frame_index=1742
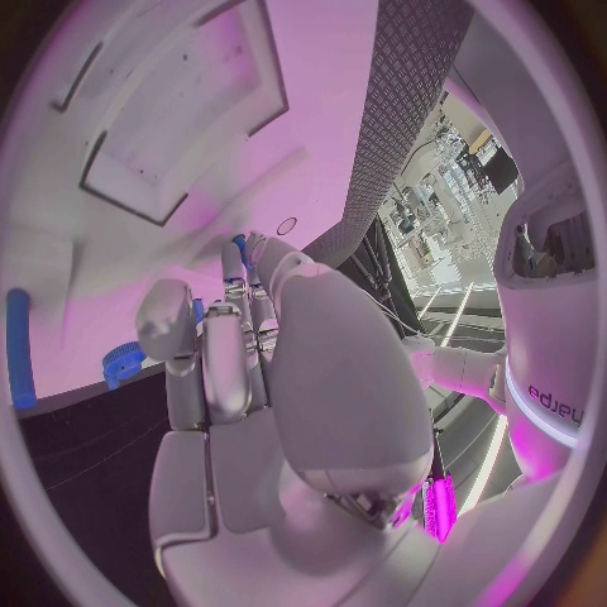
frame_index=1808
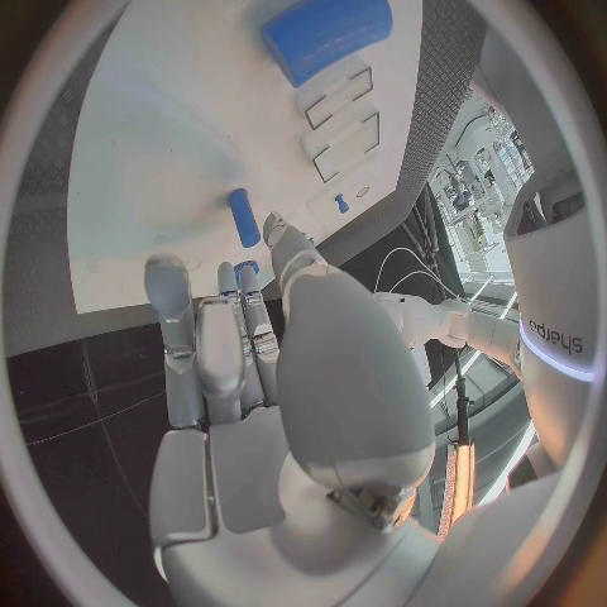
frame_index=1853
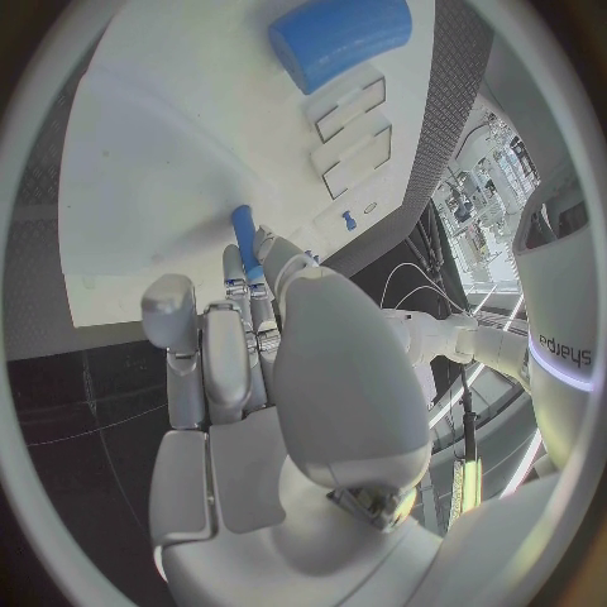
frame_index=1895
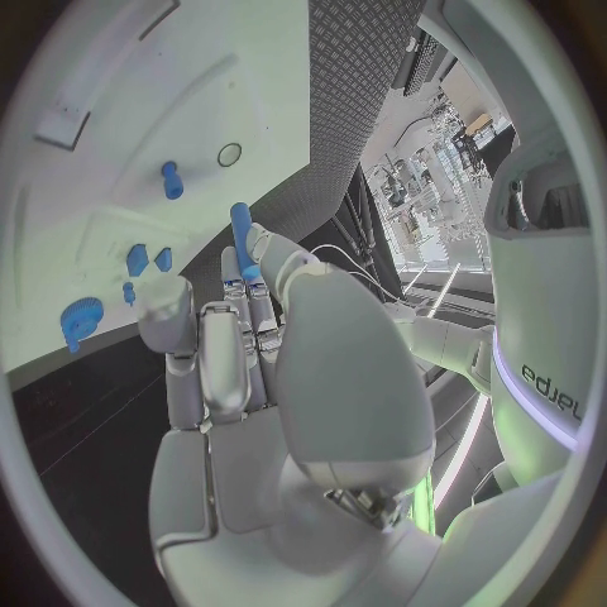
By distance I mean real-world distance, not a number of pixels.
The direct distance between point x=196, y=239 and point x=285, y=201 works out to 15.7 cm.
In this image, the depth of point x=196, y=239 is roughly 19.8 cm.
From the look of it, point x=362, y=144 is 22.3 cm from the camera.
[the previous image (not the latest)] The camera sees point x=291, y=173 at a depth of 12.5 cm.
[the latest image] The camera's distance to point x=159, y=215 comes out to 11.8 cm.
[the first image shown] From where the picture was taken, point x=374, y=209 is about 29.7 cm away.
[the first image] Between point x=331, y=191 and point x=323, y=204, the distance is 1.5 cm.
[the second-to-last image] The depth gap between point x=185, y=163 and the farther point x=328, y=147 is 3.0 cm.
